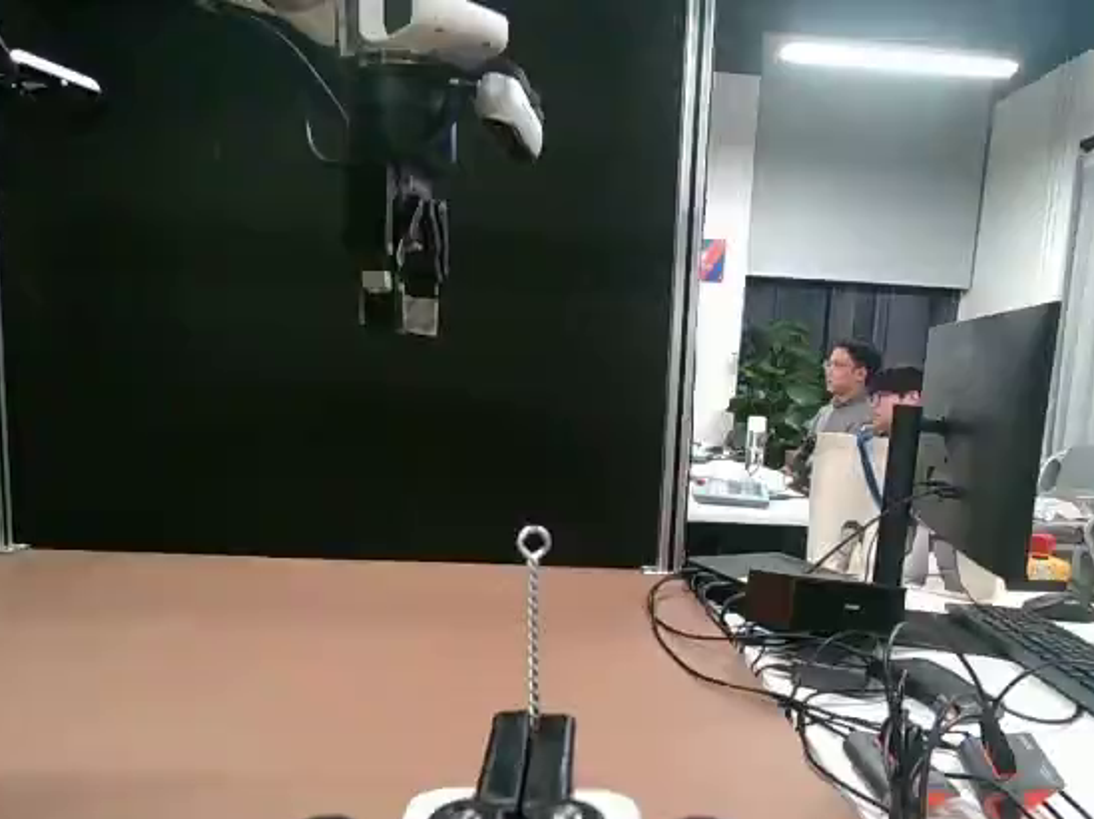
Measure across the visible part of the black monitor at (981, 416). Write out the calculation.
True size: about 31.0 cm
Edge pixels: (964, 553), (995, 316)
Size in the image = sqrt((995 - 964)^2 + (553 - 316)^2) = 239 px
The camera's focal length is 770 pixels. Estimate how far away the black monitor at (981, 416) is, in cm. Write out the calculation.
Distance from the camera = focal length * true size / size in the image = 770 * 31.0 / 239 = 99.9 cm
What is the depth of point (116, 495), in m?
1.31
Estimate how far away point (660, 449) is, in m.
1.34
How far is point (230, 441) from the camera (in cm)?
130.8
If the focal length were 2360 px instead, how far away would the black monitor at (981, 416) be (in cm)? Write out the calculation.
Distance from the camera = focal length * true size / size in the image = 2360 * 31.0 / 239 = 306.1 cm
